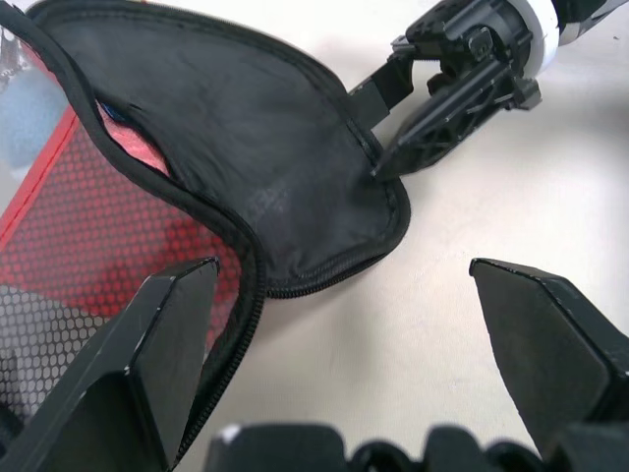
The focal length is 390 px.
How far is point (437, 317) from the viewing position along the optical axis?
0.183 metres

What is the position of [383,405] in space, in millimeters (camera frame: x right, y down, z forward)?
(29, 70, 161)

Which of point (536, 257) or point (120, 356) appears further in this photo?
point (536, 257)

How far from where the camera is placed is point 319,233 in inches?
8.02

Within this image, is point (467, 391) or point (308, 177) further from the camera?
point (308, 177)

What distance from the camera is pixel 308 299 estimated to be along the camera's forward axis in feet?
0.607

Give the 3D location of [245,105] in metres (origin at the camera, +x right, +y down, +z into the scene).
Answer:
(-0.042, -0.080, 0.236)

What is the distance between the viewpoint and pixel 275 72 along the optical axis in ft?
0.828

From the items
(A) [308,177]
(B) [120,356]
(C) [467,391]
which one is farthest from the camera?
(A) [308,177]

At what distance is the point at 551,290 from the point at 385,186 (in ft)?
0.498

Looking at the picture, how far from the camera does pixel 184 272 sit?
81 mm

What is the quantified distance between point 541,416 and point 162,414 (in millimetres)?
70

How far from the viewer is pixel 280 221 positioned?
202 mm

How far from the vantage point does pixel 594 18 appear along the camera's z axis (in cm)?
19.1

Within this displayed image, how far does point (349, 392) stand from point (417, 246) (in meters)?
0.083

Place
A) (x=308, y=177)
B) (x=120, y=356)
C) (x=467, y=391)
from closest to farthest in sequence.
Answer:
1. (x=120, y=356)
2. (x=467, y=391)
3. (x=308, y=177)

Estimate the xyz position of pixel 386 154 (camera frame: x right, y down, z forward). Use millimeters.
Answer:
(34, -39, 182)

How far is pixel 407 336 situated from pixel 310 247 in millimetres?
64

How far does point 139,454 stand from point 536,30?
0.213 metres

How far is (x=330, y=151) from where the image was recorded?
22.9 cm

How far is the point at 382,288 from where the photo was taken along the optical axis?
19.0 centimetres
